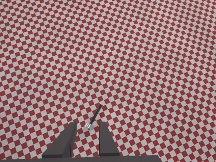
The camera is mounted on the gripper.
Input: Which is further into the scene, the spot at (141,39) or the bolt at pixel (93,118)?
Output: The spot at (141,39), I'd say.
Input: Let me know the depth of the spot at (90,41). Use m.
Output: It's about 0.273 m away.
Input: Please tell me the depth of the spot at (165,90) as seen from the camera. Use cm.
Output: Depth: 25.4 cm.
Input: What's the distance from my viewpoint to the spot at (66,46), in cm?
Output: I'd estimate 26.8 cm.
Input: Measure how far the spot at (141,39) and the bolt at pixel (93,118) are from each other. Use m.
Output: approx 0.166 m
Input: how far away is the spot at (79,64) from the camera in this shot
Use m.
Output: 0.260 m, roughly.
